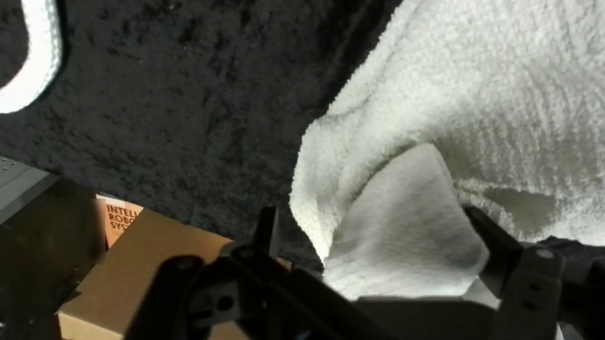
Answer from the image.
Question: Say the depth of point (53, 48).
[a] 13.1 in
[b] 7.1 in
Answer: [b]

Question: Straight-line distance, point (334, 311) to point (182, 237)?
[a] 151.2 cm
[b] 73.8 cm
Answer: [b]

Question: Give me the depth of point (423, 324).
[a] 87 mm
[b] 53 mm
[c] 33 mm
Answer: [a]

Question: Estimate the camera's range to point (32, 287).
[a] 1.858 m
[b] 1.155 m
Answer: [b]

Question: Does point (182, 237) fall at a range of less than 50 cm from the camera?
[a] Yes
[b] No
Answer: [b]

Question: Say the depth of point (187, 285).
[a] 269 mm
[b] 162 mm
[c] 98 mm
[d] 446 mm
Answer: [c]

